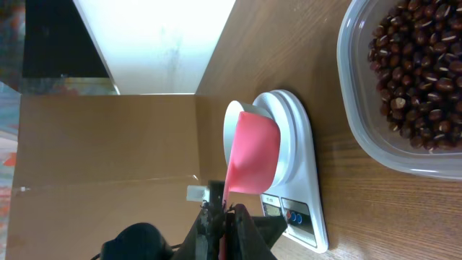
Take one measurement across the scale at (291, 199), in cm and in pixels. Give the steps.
Actual span ~ 21.6 cm
Edges: (275, 90), (297, 242)
Span in the image = sqrt((297 - 275)**2 + (242 - 90)**2) = 154 px
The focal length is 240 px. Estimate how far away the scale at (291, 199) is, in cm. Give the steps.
Distance from the camera = focal length * actual span / span in the image = 240 * 21.6 / 154 = 33.7 cm
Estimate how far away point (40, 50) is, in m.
1.07
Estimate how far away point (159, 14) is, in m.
0.61
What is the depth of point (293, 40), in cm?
34.5
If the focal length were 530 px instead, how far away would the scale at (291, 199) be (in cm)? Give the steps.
Distance from the camera = focal length * actual span / span in the image = 530 * 21.6 / 154 = 74.3 cm
